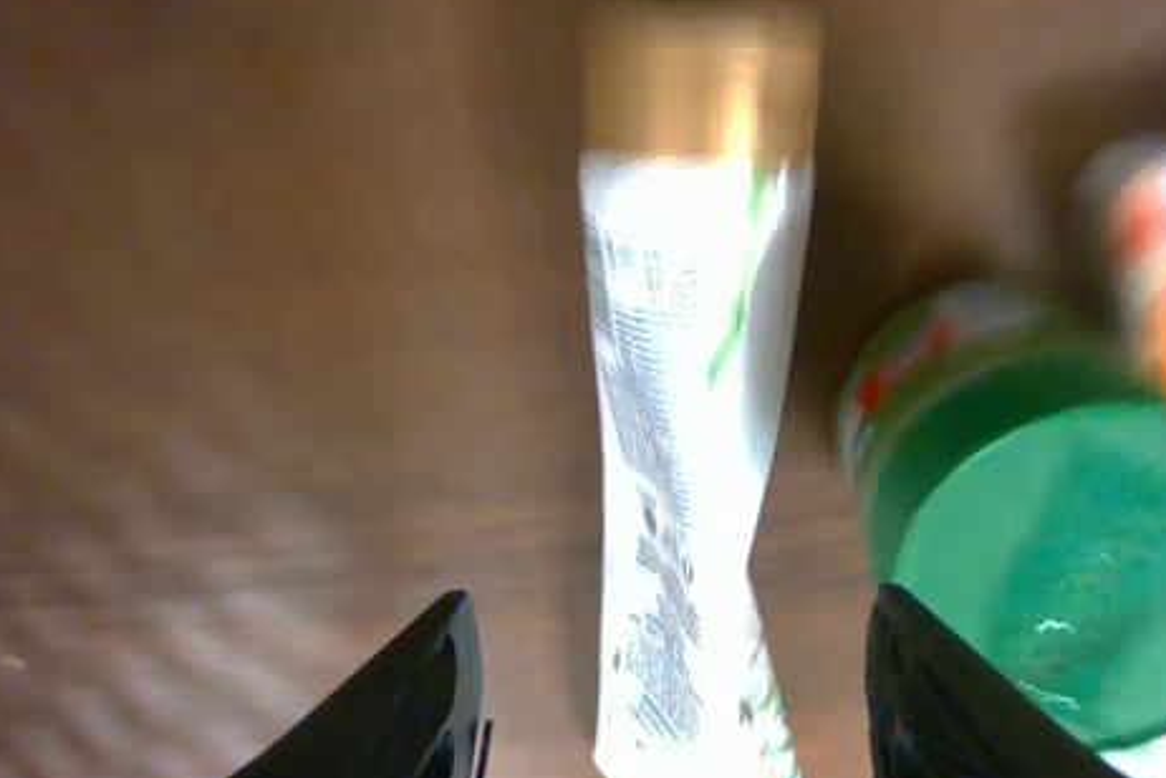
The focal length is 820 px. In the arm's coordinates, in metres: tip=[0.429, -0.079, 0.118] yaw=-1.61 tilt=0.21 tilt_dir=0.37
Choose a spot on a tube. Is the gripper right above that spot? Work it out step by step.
Tube: pixel (702, 66)
Spot straight below the gripper: (708, 406)
Error right in the picture ≈ -0.003 m
Error up in the picture ≈ 0.068 m
Picture right, in the arm's axes = (cos(yaw), sin(yaw)) = (cos(-1.61), sin(-1.61)) = (-0.039, -0.999)
Picture up, in the arm's axes = (-sin(yaw), cos(yaw)) = (0.999, -0.039)
Move = error right × picture right + error up × picture up = -0.003 × (-0.039, -0.999) + 0.068 × (0.999, -0.039) = (0.068, 0.000) m
Goal = tip + move = (0.429, -0.079) + (0.068, 0.000) = (0.497, -0.079) m
Distance to move = √(0.068² + 0.000²) = 0.068 m
Lined up (within 0.02 m)? 0.068 ≥ 0.02, so no
